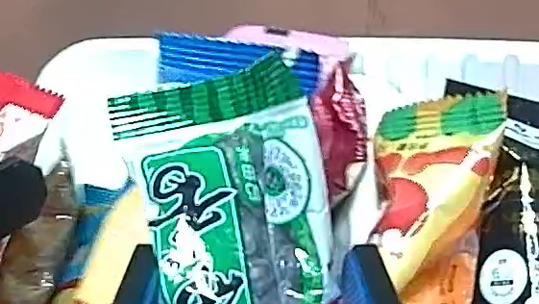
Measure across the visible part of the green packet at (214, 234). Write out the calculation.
Actual size ≈ 3.9 cm
Opposite edges: (153, 245), (328, 214)
Size in pixels = √((328 - 153)² + (245 - 214)²) = 178 px
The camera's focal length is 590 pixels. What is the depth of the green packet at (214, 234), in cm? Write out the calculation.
Depth = focal length · actual size / size in pixels = 590 · 3.9 / 178 = 12.9 cm
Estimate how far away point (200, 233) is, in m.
0.121
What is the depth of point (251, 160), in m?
0.128
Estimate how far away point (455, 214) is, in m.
0.134
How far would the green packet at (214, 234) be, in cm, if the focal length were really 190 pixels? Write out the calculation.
Depth = focal length · actual size / size in pixels = 190 · 3.9 / 178 = 4.2 cm
